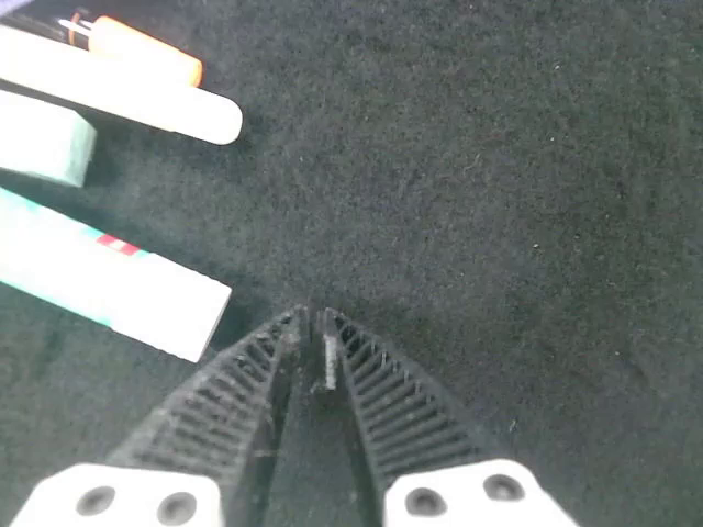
Q1. Which is the more faraway one, pixel (130, 282) or pixel (216, 243)?
[A] pixel (130, 282)
[B] pixel (216, 243)
A1. [B]

Q2. Which is further into the scene, pixel (138, 511) or pixel (515, 312)?
[A] pixel (515, 312)
[B] pixel (138, 511)
A2. [A]

Q3. Of the two, pixel (515, 324) and pixel (20, 279), which is closest to the camera?
[A] pixel (20, 279)
[B] pixel (515, 324)
A3. [A]

